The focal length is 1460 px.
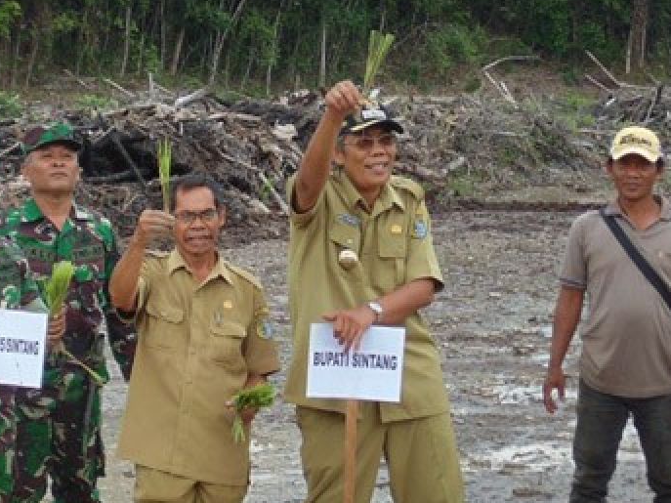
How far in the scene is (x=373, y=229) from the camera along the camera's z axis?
17.1 feet

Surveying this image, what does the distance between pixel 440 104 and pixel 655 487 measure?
19207 mm

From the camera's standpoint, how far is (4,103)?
2026 centimetres

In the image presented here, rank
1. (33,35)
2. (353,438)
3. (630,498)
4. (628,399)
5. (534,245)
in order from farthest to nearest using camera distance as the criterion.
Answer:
1. (33,35)
2. (534,245)
3. (630,498)
4. (628,399)
5. (353,438)

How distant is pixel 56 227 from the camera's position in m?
5.84

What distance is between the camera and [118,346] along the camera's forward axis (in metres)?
5.94

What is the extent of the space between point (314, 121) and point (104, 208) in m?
5.03

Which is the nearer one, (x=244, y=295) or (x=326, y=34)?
(x=244, y=295)

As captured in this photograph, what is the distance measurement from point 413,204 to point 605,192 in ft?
55.9

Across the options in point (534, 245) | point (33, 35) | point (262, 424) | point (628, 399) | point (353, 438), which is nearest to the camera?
point (353, 438)

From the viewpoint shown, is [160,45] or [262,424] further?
[160,45]

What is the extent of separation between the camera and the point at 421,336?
5241 millimetres

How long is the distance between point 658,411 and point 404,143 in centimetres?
1547

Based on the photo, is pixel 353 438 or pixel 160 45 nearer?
pixel 353 438

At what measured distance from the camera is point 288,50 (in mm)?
43552

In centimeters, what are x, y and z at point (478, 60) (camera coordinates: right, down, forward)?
(462, -620, 4731)

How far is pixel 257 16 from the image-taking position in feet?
136

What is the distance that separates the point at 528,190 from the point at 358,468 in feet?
56.4

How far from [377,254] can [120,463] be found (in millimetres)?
3335

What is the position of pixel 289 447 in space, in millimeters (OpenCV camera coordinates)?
(-261, 1116, 8272)

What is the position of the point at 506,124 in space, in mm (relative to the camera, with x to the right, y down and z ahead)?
(2815, -2091, 24045)

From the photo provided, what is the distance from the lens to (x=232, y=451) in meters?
5.15

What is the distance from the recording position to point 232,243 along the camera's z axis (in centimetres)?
1629
